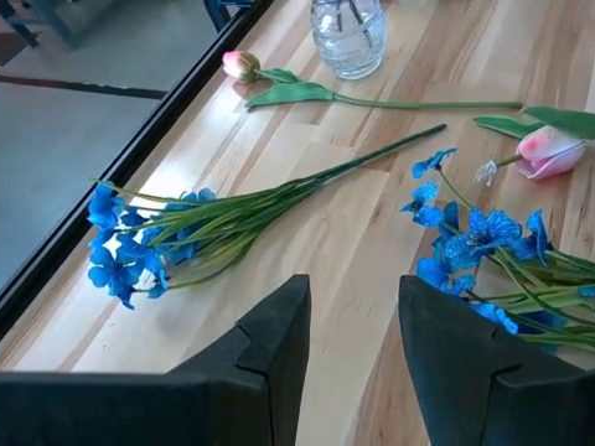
### Next, the distance between the point at (x=99, y=124) and the point at (x=246, y=234).
(a) 523 cm
(b) 248 cm
(c) 170 cm
(d) 360 cm
b

### What's the z-distance of the point at (x=236, y=357) from the camera?
(a) 10 cm
(b) 16 cm
(c) 6 cm
(d) 26 cm
c

### Estimate the distance from the camera to the point at (x=476, y=192).
(a) 54 cm
(b) 29 cm
(c) 16 cm
b

### What's the depth of the point at (x=290, y=379) in this frame?
(a) 3 cm
(b) 7 cm
(c) 16 cm
b

### Is the point at (x=99, y=124) out past 300 cm from the camera?
(a) Yes
(b) No
b

### From where the camera stands, is the point at (x=26, y=197) or the point at (x=591, y=39) closer?
(a) the point at (x=591, y=39)
(b) the point at (x=26, y=197)
a

### What distance separates the point at (x=26, y=197) from the point at (x=236, y=357)?
(a) 1911 cm
(b) 988 cm
(c) 511 cm
(d) 264 cm
d

